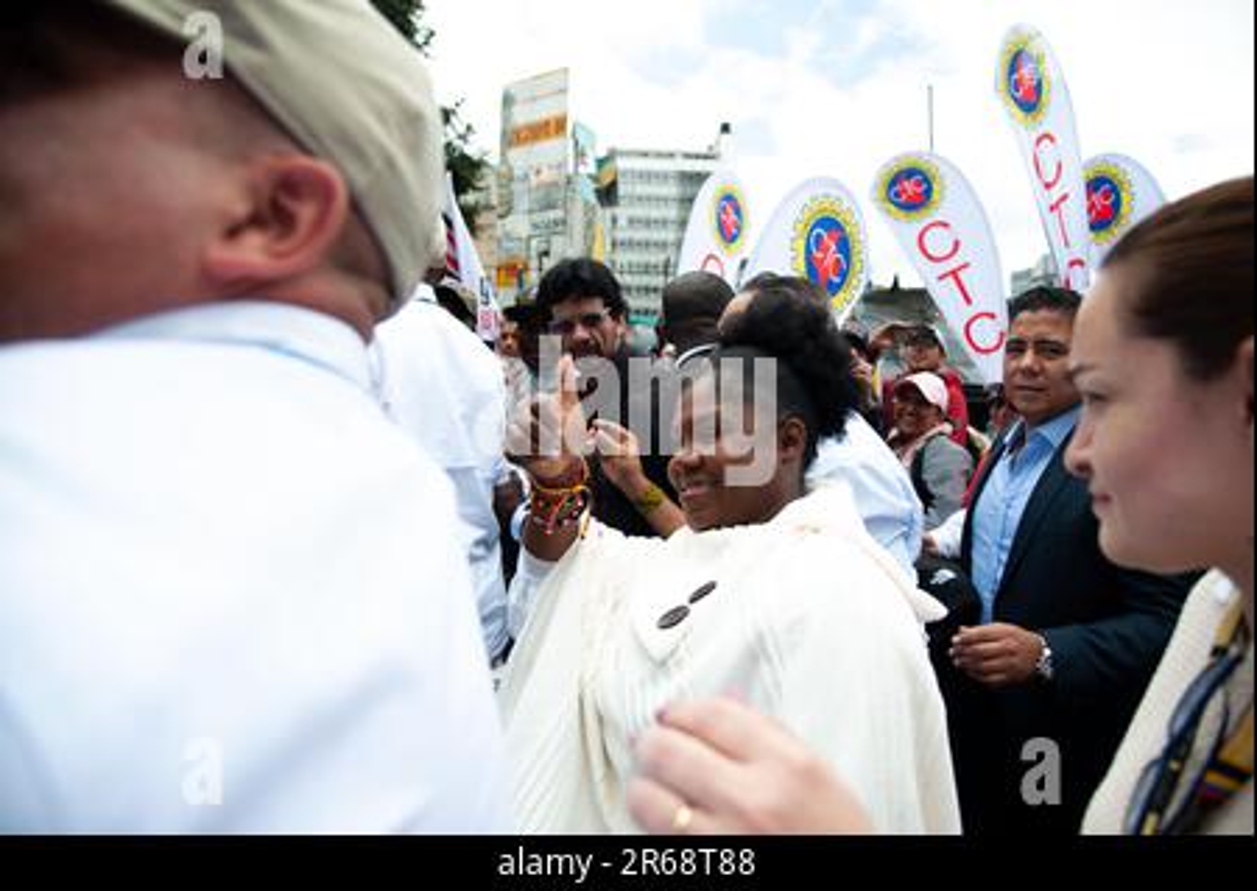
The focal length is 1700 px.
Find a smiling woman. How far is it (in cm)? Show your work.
Pixel: (727, 599)
Edge pixels: (632, 828), (822, 303)
Size in the image = √((822 - 632)² + (828 - 303)²) = 558 px
Real size ≈ 65.9 cm
Distance = focal length × real size / size in the image = 1700 × 65.9 / 558 = 200.8 cm
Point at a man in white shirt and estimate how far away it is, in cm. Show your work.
Pixel: (453, 431)
Edge pixels: (420, 286), (501, 654)
Size in the image = √((501 - 420)² + (654 - 286)²) = 377 px
Real size ≈ 54.9 cm
Distance = focal length × real size / size in the image = 1700 × 54.9 / 377 = 247.6 cm
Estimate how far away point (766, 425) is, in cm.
220.7
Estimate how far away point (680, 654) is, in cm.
196.4
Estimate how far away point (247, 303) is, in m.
1.18
